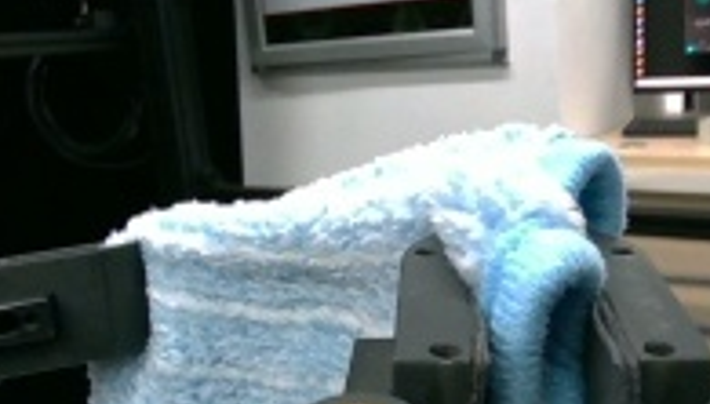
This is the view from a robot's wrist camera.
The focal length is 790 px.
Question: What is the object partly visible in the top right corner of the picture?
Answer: It is a screen on a stand, like a computer monitor.

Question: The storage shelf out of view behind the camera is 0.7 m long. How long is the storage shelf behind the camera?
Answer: The storage shelf is 0.7 m long.

Question: Estimate the true distance between the towel @ [300, 336] and the spot at [140, 282]. Give it in metres. A rough figure will do. Tell me briefly.
Answer: Roughly 0.04 m in a straight line.

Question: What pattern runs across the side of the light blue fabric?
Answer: Stripes

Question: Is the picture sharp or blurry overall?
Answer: Somewhat blurry

